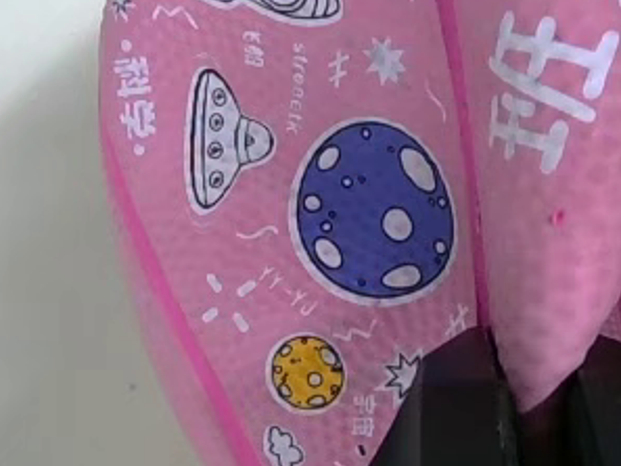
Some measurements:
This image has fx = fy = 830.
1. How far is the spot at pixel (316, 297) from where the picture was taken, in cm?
~13 cm
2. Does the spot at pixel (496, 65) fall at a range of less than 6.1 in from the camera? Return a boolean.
true
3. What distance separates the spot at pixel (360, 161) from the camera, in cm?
~12 cm
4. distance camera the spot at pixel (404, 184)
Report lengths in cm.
~12 cm
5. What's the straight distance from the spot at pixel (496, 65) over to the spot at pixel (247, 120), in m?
~0.07 m
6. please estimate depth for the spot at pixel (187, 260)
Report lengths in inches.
~6 in
